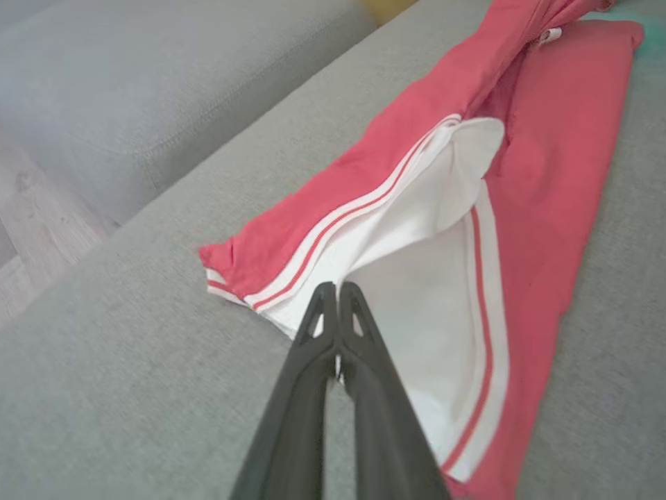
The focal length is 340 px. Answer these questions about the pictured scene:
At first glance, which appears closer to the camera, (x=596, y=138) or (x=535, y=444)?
(x=535, y=444)

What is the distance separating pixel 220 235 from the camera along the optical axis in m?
0.248

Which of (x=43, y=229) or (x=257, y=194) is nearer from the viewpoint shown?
(x=257, y=194)

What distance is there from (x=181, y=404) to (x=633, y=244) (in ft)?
0.883

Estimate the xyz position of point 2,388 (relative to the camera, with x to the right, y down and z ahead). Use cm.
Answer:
(-22.1, 9.2, 21.3)

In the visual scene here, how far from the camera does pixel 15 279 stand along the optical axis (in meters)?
0.821

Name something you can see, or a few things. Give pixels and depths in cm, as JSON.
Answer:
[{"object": "garment", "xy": [545, 173], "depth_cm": 20.9}]

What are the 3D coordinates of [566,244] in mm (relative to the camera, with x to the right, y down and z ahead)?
(130, -3, 185)

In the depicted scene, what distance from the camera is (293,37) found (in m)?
0.541

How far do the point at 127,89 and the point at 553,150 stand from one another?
1.807 feet

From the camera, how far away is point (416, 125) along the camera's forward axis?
0.223 metres

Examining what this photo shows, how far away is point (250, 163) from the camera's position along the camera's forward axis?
0.993 ft

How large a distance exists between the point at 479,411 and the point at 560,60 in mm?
293

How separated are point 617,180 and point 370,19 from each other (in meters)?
0.588

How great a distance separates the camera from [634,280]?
6.94 inches

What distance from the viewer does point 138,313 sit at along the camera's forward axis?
0.730ft

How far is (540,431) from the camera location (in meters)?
0.144

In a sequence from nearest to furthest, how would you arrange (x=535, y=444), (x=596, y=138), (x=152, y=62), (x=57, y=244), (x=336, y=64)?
(x=535, y=444) → (x=596, y=138) → (x=336, y=64) → (x=152, y=62) → (x=57, y=244)
